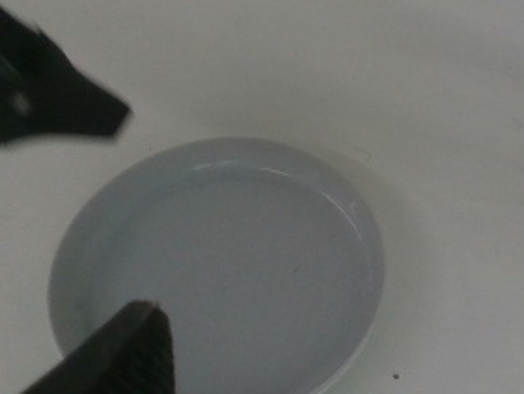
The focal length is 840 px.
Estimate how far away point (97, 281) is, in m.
0.499
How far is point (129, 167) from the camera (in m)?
0.527
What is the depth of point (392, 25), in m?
0.647
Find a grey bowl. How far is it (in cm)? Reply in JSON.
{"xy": [230, 234], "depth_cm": 52.0}
